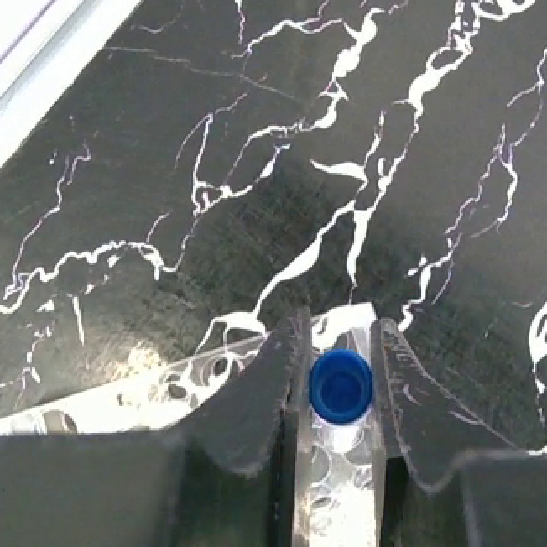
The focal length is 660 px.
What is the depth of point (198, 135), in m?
0.264
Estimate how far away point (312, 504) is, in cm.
25.3
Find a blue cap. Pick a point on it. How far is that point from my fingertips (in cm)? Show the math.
Where the fingertips would meet: at (348, 336), depth ≈ 14.9 cm
Blue cap: at (341, 378), depth ≈ 12.6 cm
Ahead = object depth - fingertip depth = 12.6 - 14.9 = -2.3 cm
Right of the fingertips ≈ -0.1 cm
Down from the fingertips ≈ 0.5 cm
Distance = √(ahead² + right² + down²) = √((-2.3)² + (-0.1)² + 0.5²) = 2.4 cm
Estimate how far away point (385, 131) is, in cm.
27.5
